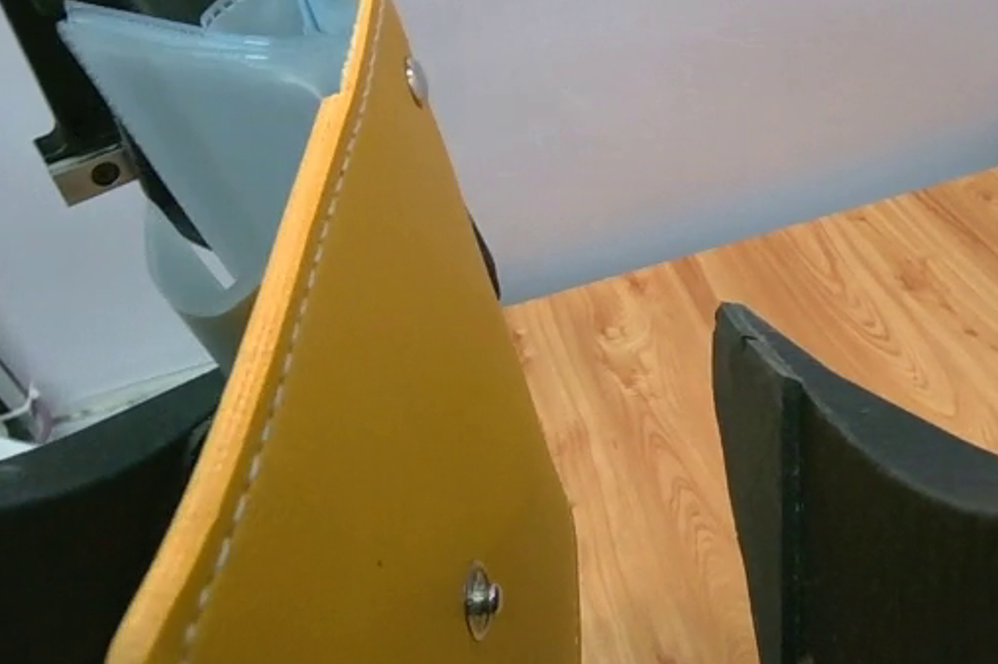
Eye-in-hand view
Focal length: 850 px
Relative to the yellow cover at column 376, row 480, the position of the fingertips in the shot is higher.
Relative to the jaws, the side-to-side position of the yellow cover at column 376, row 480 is 1.3 centimeters to the left.
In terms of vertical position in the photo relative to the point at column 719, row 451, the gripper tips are further up.
